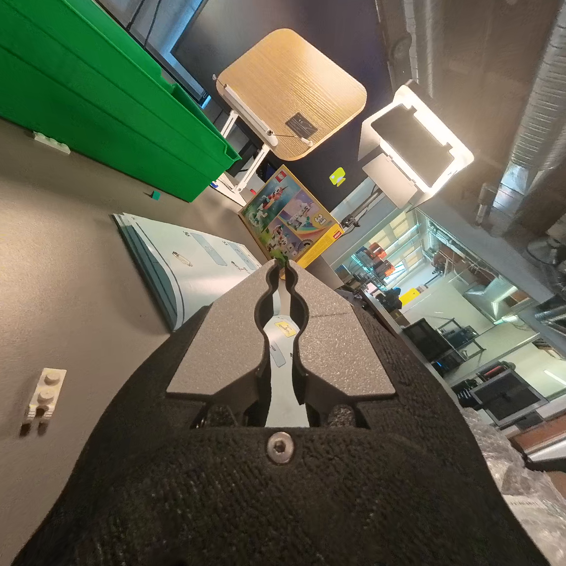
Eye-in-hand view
- Which is the closer of the two, the white hinge plate at 43,395 or pixel 111,98?
- Checking the white hinge plate at 43,395 against pixel 111,98, the one with less depth is the white hinge plate at 43,395.
- Could you check which is nearer to the camera, pixel 76,548 or the booklet at 189,269?
- The nearer to the camera, of pixel 76,548 and the booklet at 189,269, is pixel 76,548.
- Tell me the distance between the camera and pixel 468,159. Use m.
- The scene depth at pixel 468,159 is 0.463 metres.
- Work out how far pixel 391,120 is from the camera's viewpoint. Use m.
- The distance between the lens and pixel 391,120 is 0.479 metres.
